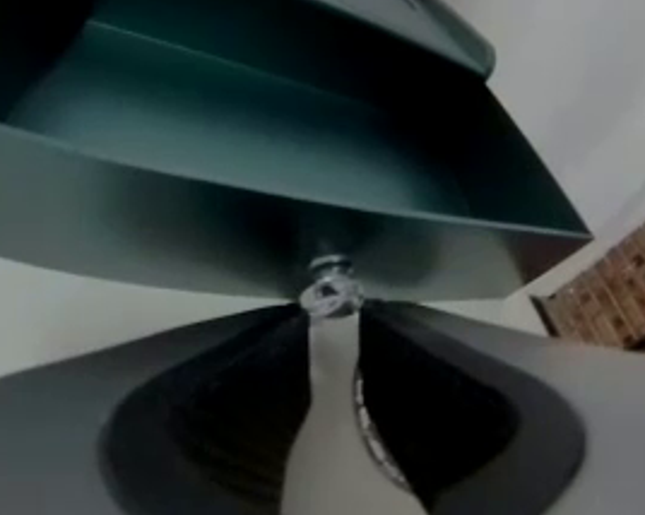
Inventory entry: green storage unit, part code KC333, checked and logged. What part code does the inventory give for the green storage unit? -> The part code listed is KC333.
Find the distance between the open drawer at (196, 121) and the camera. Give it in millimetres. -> 158 millimetres
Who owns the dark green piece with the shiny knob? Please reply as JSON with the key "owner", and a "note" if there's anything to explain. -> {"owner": null, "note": "The photo can't show who owns it."}
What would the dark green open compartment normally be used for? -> Storing small items
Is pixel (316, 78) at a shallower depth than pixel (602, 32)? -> yes
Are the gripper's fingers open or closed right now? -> Closed, at the knob
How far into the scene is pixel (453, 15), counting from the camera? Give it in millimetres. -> 218 millimetres
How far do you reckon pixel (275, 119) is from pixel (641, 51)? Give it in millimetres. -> 1002 millimetres
